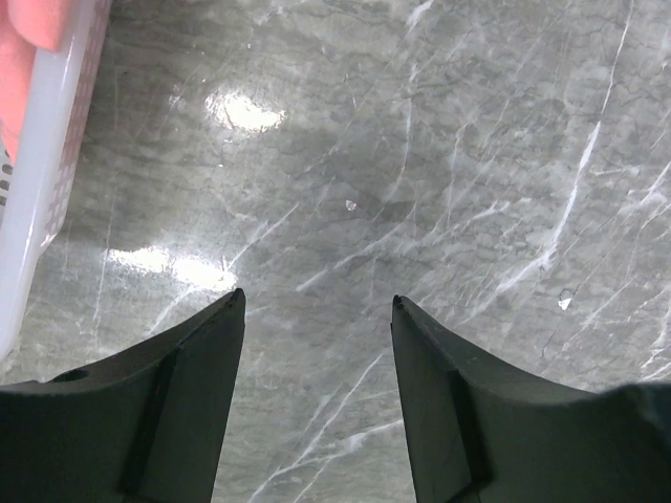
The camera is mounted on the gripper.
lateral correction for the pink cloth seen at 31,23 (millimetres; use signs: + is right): -83
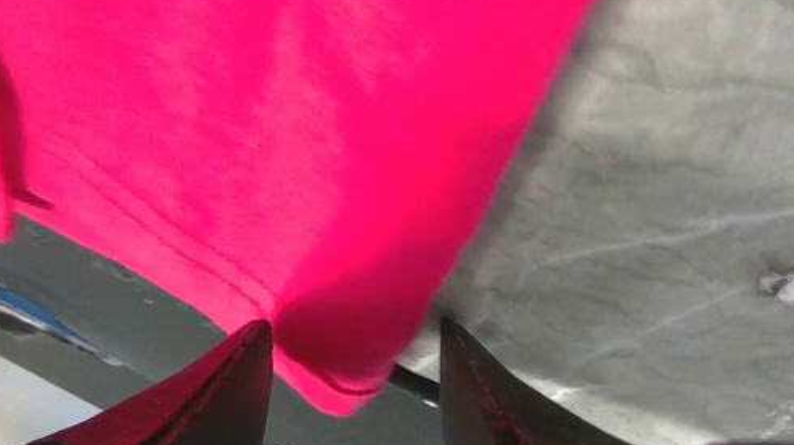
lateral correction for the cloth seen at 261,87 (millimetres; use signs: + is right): -16
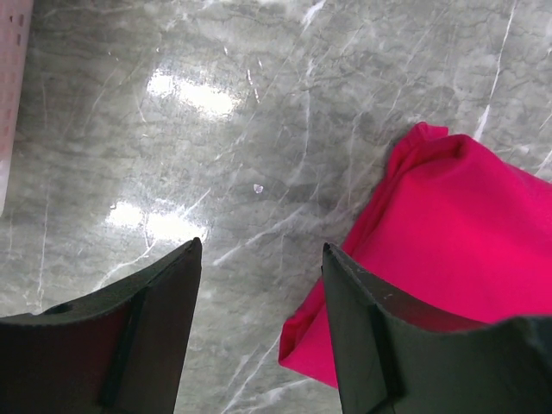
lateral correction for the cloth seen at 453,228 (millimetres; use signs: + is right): 126
